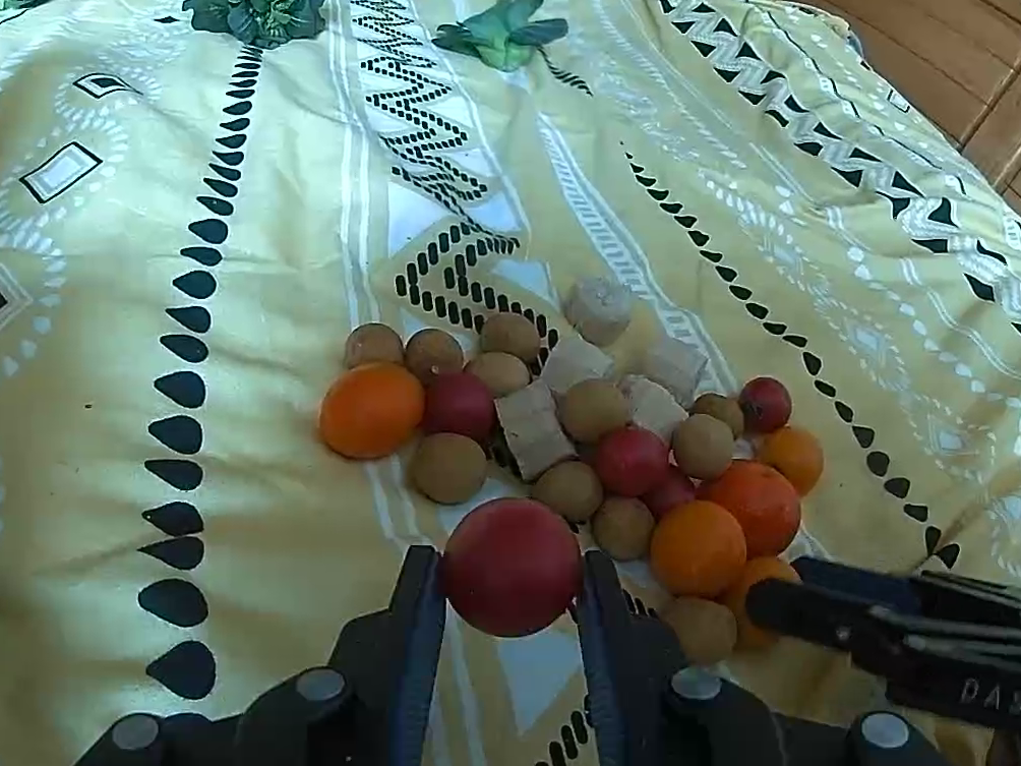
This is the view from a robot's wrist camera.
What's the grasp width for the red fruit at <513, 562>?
around 2.5 centimeters
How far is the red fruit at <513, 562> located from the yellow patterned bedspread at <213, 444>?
around 13.0 centimeters
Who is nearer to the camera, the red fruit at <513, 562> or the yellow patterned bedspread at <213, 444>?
the red fruit
